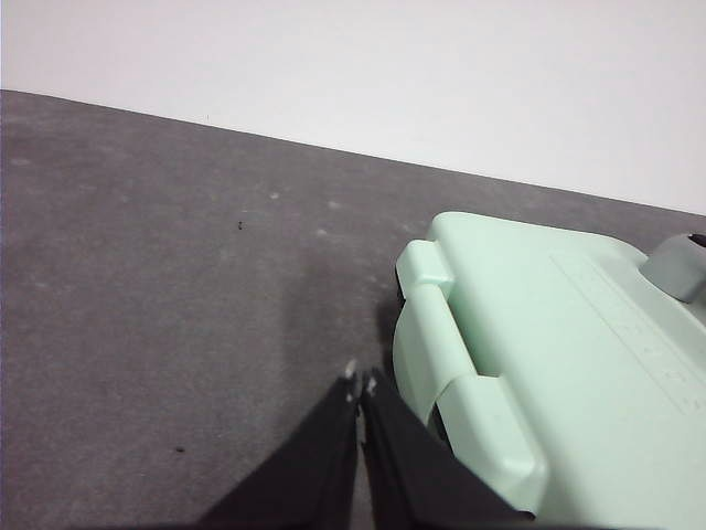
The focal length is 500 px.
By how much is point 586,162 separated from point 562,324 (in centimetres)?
59.8

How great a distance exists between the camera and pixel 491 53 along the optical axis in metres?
0.662

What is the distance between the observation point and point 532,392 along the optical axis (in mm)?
206

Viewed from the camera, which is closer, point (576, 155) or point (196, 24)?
point (196, 24)

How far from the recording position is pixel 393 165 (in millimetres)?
699

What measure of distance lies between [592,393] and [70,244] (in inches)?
13.88

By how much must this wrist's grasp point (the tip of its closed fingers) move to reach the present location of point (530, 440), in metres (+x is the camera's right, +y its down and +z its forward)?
(0.064, 0.039, 0.057)

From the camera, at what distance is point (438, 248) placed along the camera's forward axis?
1.031ft

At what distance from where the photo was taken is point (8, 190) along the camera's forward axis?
0.411 metres

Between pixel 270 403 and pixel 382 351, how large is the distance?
0.091 metres

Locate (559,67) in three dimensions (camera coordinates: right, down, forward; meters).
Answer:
(0.269, -0.268, 0.683)

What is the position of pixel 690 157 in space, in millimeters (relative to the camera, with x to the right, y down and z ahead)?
(511, -168, 783)

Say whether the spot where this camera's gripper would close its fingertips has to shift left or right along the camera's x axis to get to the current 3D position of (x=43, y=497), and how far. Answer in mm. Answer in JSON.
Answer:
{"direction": "left", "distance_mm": 133}

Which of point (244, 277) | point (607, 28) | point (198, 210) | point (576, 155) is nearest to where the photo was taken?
point (244, 277)

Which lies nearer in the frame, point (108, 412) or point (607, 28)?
point (108, 412)

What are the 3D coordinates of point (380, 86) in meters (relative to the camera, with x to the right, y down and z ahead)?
(0.025, -0.238, 0.668)

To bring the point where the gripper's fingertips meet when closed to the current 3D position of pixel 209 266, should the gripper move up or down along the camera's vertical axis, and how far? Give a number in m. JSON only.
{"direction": "up", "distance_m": 0.026}

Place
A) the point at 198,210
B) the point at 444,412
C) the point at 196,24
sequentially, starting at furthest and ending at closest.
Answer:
the point at 196,24 → the point at 198,210 → the point at 444,412

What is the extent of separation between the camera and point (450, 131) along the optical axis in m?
0.715

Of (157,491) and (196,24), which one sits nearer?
(157,491)

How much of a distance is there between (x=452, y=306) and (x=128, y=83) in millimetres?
547

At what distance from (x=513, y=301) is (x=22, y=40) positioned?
0.644 meters

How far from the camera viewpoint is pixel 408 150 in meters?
0.721

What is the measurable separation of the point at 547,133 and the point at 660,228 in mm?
210

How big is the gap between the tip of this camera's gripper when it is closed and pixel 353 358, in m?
0.200

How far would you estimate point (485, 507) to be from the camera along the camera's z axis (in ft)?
0.223

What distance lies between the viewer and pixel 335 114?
0.681 meters
